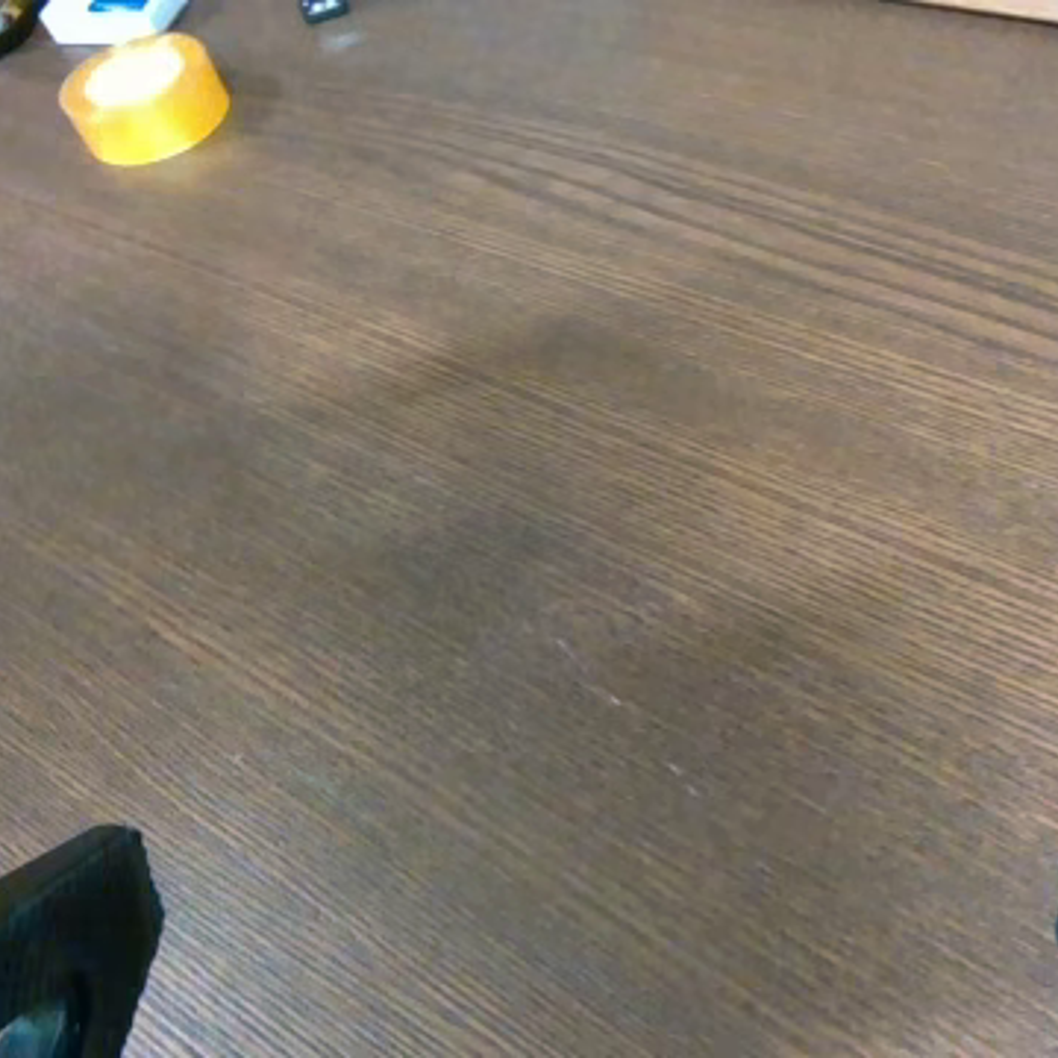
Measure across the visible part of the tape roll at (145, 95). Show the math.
True size ≈ 5.4 cm
Opposite edges: (79, 131), (215, 69)
Size in pixels = √((215 - 79)² + (131 - 69)²) = 149 px
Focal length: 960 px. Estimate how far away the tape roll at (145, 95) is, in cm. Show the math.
Depth = focal length × true size / size in pixels = 960 × 5.4 / 149 = 34.8 cm
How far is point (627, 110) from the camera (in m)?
0.327
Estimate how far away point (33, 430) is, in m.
0.281
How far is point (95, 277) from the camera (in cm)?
31.7
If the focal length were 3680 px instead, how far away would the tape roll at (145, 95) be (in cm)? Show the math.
Depth = focal length × true size / size in pixels = 3680 × 5.4 / 149 = 133.4 cm
